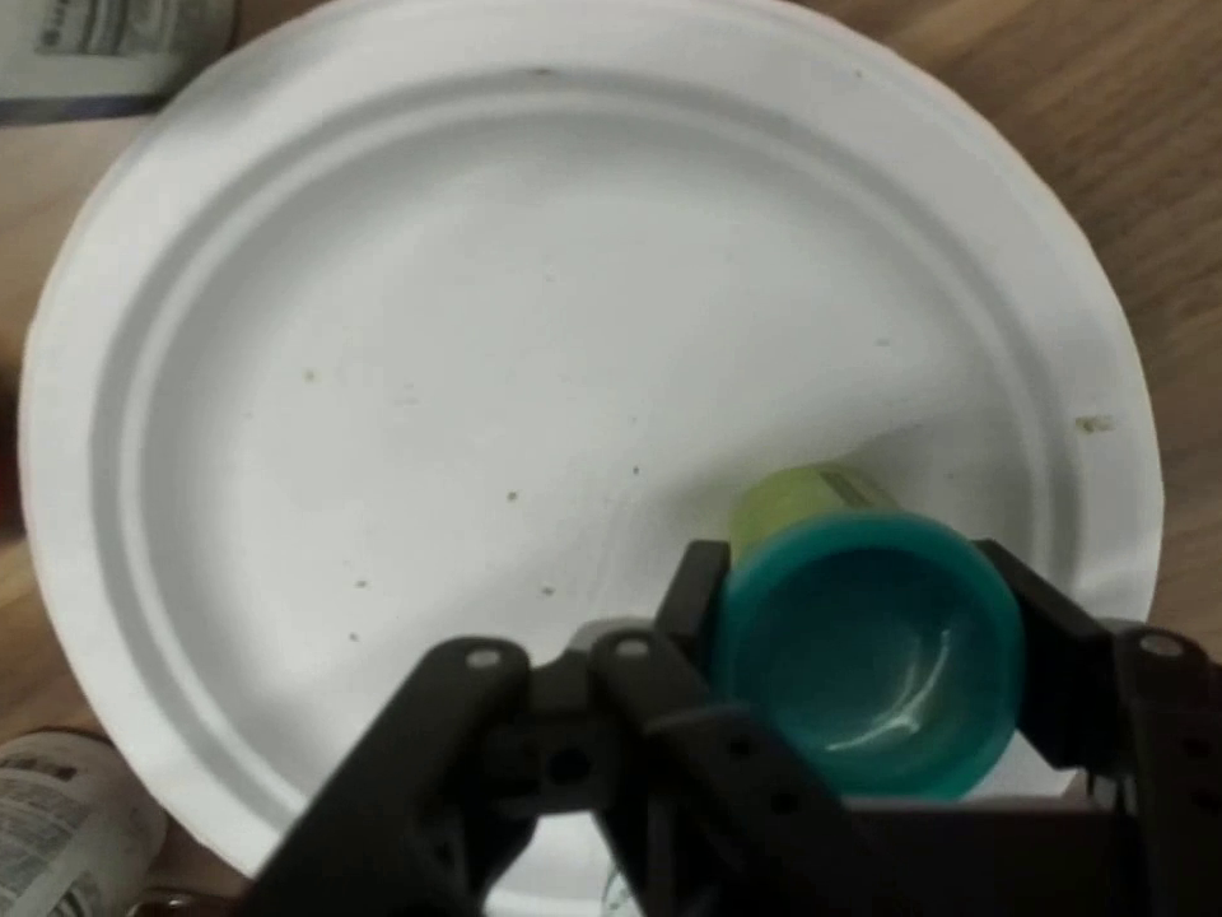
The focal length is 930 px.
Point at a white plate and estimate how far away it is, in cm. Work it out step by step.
Pixel: (427, 320)
Opposite edges: (25, 513), (1070, 215)
Apparent size = sqrt((1070 - 25)**2 + (513 - 215)**2) = 1087 px
True size ~ 19.8 cm
Depth = focal length * true size / apparent size = 930 * 19.8 / 1087 = 16.9 cm
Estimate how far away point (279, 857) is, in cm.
8.7
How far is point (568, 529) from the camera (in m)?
0.198
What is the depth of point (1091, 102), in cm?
16.3
